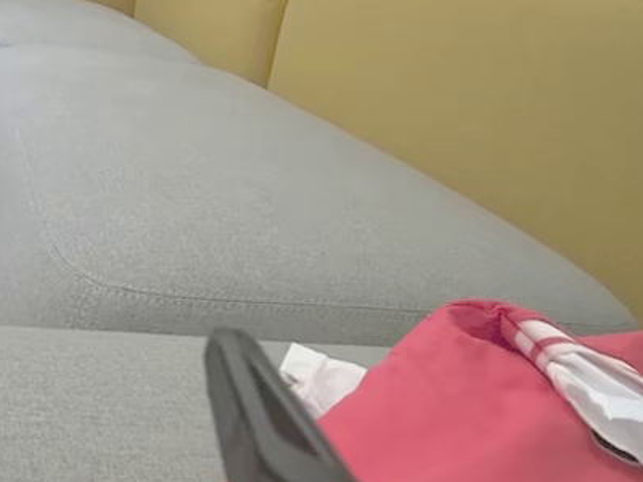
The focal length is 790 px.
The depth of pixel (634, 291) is 34.9 inches.
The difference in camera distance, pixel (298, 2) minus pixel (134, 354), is 48.7 inches.
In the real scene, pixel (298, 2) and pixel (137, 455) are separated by 56.2 inches, point to point.
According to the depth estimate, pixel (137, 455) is 12.0 inches from the camera.
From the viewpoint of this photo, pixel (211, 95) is 47.2 inches away.
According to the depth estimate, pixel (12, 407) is 12.2 inches from the camera.
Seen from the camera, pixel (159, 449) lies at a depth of 12.4 inches.
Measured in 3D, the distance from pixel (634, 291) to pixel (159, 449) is 26.4 inches.
